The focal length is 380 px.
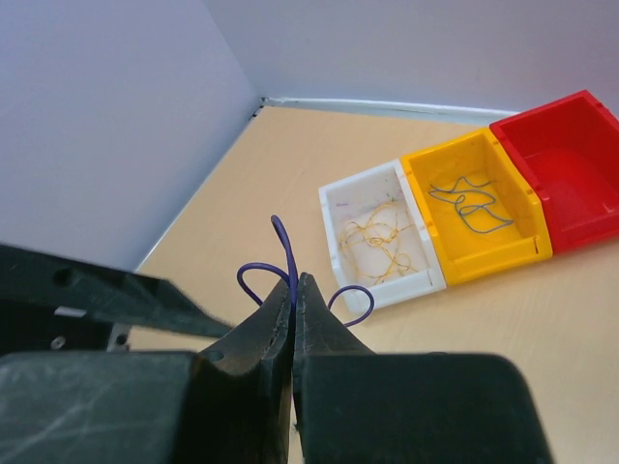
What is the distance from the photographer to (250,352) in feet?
0.251

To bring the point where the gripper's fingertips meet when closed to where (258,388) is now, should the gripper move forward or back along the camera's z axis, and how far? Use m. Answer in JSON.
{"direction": "back", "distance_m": 0.102}

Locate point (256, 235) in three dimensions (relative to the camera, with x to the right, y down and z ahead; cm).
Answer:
(-9.3, 0.1, 65.4)

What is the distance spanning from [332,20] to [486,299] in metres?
0.485

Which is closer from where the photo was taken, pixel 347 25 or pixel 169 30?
pixel 347 25

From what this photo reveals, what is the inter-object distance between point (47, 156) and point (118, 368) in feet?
2.357

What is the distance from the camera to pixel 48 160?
24.06 inches

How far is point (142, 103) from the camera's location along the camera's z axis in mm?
705

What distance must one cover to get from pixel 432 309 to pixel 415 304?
0.022 m

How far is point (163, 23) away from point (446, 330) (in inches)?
27.74

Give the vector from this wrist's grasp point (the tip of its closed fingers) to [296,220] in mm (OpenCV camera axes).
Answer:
(-20, -42, 488)

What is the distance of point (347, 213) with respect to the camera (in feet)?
1.888

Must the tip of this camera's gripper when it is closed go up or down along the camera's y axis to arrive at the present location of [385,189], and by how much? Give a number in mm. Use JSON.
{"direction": "up", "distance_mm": 83}

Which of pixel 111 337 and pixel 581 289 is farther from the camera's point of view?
pixel 581 289

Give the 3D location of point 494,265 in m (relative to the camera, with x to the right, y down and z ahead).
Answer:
(0.207, 0.035, 0.430)

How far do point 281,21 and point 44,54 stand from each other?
1.246 ft

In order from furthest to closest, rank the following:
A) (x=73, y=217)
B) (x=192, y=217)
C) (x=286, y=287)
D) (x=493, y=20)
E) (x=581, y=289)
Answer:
(x=192, y=217), (x=73, y=217), (x=493, y=20), (x=581, y=289), (x=286, y=287)

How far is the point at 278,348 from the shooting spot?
0.080 m

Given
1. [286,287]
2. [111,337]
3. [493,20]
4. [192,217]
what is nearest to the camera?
[286,287]

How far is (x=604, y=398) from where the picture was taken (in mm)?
357

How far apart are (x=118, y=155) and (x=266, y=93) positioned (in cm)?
36.3

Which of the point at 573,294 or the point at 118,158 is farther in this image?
the point at 118,158

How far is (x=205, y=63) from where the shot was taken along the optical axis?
30.86 inches

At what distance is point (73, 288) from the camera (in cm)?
16.8

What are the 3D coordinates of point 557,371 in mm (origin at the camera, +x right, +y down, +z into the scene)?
(249, 139, 382)

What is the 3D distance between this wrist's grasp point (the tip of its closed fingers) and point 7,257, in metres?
0.124

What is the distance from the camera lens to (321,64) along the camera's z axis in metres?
0.711
